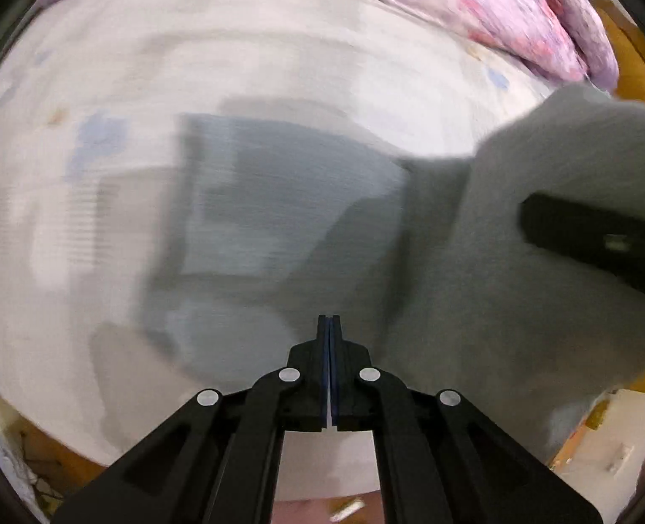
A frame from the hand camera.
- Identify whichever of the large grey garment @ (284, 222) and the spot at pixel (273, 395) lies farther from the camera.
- The large grey garment @ (284, 222), I'd say.
